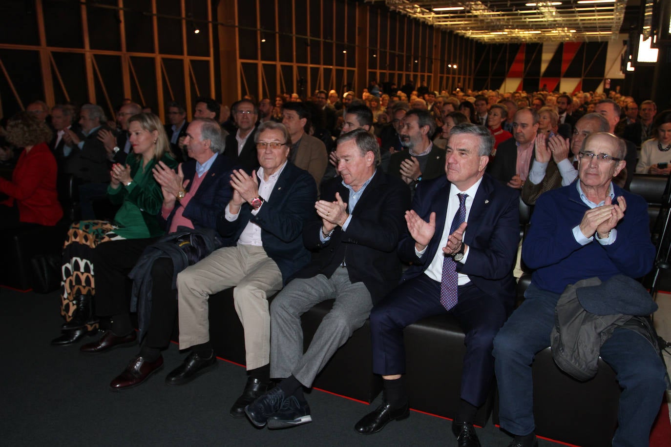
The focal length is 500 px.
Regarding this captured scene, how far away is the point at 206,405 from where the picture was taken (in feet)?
8.52

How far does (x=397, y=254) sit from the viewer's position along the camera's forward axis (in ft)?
8.97

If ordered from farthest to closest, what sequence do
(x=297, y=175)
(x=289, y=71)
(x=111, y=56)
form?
(x=289, y=71), (x=111, y=56), (x=297, y=175)

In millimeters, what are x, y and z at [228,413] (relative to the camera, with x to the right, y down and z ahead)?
(-545, 964, 2537)

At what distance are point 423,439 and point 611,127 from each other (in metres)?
3.16

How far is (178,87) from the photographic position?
33.9 feet

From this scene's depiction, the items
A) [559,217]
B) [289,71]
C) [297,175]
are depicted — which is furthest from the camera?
[289,71]

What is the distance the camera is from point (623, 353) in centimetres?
200

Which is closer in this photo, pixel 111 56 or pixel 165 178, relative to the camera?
pixel 165 178

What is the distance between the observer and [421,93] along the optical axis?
1492 centimetres

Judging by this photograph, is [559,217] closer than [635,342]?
No

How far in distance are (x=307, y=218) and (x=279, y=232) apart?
258mm

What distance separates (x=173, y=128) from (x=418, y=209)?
4831 millimetres

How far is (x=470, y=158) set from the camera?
245cm

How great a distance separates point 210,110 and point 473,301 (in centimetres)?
450

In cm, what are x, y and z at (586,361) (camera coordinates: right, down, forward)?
(102, 56, 202)

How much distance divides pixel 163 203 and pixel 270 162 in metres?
0.85

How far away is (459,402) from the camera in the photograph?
2.39 meters

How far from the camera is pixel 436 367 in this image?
94.4 inches

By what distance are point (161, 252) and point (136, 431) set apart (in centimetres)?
99

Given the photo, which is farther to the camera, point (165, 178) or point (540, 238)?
point (165, 178)

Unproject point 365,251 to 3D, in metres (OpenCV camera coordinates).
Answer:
(0.16, 0.15, 2.63)

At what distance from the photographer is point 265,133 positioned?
2945 millimetres
